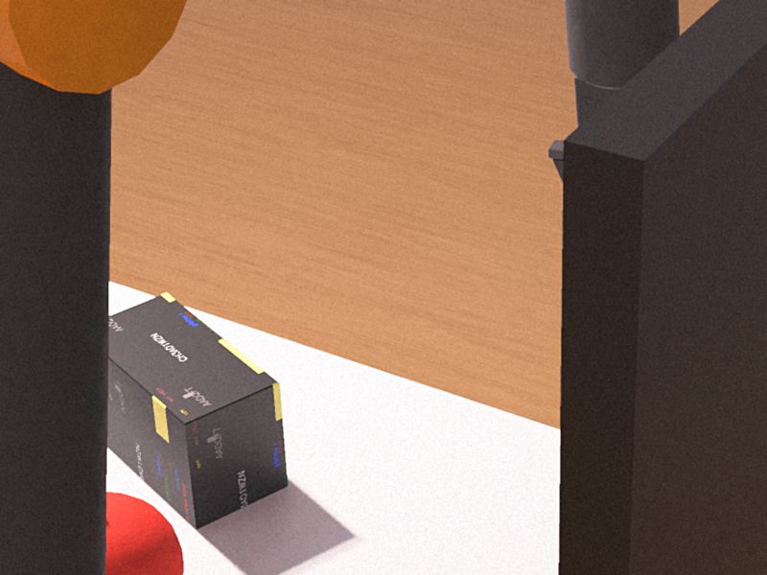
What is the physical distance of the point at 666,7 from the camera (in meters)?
0.985

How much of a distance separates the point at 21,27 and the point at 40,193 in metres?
0.075

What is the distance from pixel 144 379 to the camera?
3.762 feet

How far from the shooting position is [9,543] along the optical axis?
2.551 feet

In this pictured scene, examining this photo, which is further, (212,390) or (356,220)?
(356,220)

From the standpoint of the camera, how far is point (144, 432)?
116.2 cm

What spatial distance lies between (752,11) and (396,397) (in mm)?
759

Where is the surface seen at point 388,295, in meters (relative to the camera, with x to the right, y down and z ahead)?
(0.007, 0.011, 2.777)

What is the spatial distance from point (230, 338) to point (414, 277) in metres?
1.508

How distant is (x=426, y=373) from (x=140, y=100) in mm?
912

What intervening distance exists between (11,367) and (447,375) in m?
1.883

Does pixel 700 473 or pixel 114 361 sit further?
pixel 114 361

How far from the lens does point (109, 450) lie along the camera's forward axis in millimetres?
1216

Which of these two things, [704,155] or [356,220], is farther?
[356,220]

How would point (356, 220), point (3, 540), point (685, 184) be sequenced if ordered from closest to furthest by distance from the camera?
point (685, 184), point (3, 540), point (356, 220)

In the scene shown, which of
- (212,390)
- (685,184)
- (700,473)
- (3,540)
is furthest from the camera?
(212,390)

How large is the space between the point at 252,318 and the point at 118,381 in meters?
1.574

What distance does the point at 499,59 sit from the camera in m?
3.372

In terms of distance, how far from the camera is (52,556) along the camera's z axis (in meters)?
0.784

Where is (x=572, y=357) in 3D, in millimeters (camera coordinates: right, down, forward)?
(45, 17, 487)

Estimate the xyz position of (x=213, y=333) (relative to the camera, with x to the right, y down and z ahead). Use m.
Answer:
(-0.099, 0.027, 1.184)

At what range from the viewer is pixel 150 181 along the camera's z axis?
3.069 metres

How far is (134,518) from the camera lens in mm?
1048
